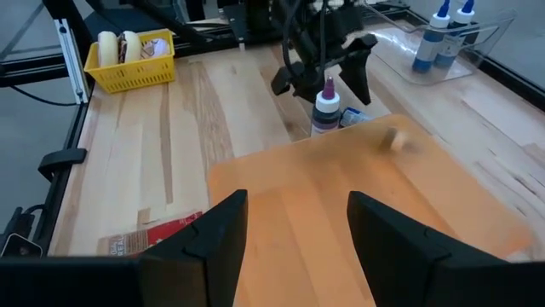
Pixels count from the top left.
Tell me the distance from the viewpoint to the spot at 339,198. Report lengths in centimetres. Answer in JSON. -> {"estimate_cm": 34.6}
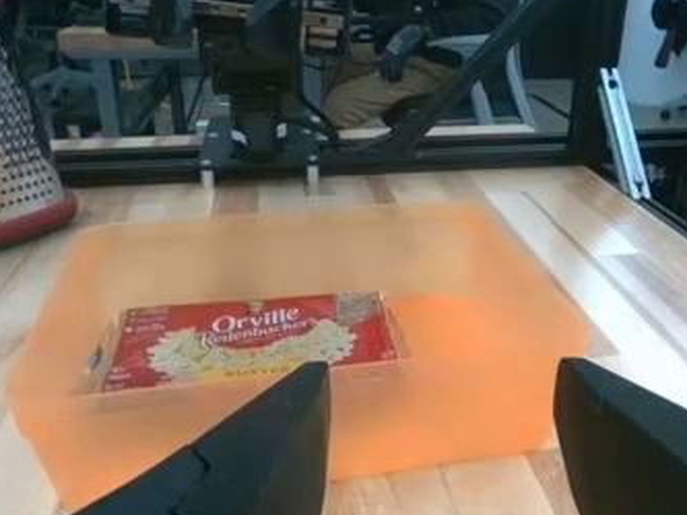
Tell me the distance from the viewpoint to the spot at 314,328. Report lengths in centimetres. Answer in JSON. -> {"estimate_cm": 40.9}
